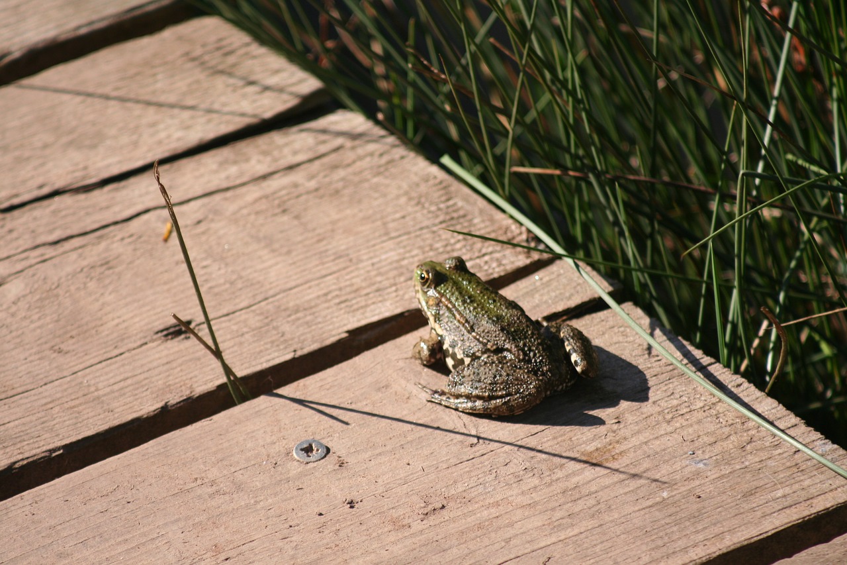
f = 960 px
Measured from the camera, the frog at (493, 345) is 33.7cm away.
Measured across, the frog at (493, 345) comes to 4.2cm.
